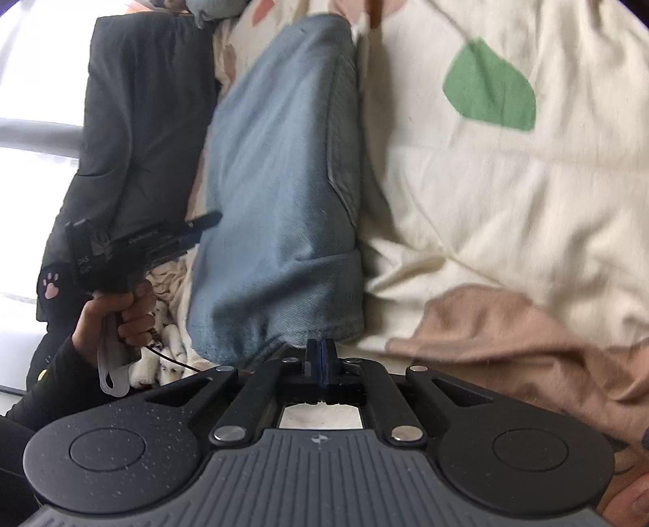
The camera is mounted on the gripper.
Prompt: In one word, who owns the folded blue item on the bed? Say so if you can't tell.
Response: Unknown

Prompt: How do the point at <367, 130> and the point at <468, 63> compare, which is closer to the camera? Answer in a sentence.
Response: Looking at the point at <367, 130> and the point at <468, 63>, what sits nearer the lens is the point at <468, 63>.

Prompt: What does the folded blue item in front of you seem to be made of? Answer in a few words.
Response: Denim-like fabric

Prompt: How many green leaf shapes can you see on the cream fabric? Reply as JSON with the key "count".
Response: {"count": 1}

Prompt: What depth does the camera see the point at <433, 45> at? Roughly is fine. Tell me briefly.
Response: The depth at the point at <433, 45> is 148 mm.

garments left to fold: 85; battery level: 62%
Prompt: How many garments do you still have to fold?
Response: There are 85 garments left to fold.

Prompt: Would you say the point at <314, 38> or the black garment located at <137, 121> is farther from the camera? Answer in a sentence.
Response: Of the point at <314, 38> and the black garment located at <137, 121>, the one farther from the camera is the black garment located at <137, 121>.

